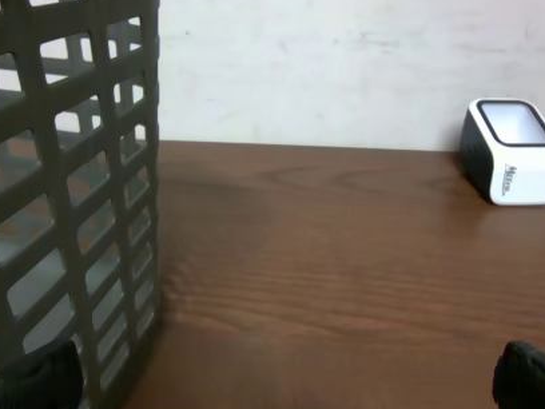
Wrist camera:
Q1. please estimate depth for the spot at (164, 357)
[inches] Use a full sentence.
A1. The depth at the spot at (164, 357) is 11.9 inches.

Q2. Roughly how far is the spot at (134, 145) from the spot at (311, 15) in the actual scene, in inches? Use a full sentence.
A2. The spot at (311, 15) lies at a distance from the spot at (134, 145) of about 16.0 inches.

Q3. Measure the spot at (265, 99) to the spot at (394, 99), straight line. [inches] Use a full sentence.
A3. In the real scene, the spot at (265, 99) and the spot at (394, 99) are separated by 6.9 inches, point to point.

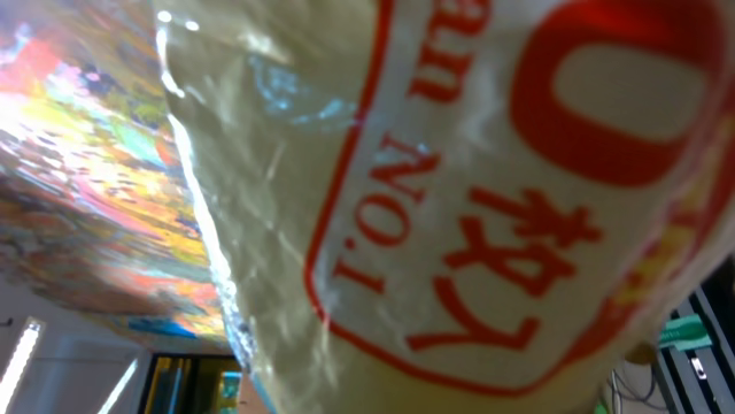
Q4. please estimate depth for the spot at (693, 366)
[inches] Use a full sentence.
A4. The depth at the spot at (693, 366) is 11.1 inches.

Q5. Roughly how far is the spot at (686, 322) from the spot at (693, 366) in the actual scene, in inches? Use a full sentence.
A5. The spot at (693, 366) lies at a distance from the spot at (686, 322) of about 1.3 inches.

